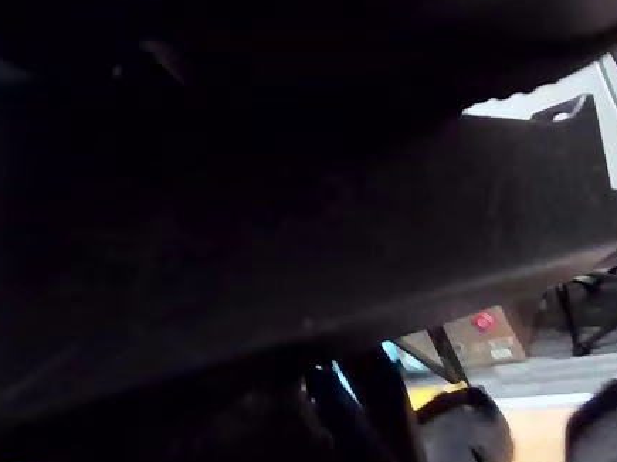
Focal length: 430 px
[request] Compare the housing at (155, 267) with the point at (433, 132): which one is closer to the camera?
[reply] housing at (155, 267)
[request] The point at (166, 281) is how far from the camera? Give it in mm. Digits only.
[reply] 61
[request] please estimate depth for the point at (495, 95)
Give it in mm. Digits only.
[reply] 71
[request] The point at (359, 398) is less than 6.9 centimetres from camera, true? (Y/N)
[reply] N
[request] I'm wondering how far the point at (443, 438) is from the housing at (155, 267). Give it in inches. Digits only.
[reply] 18.4
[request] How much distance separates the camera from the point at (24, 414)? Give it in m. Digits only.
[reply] 0.051
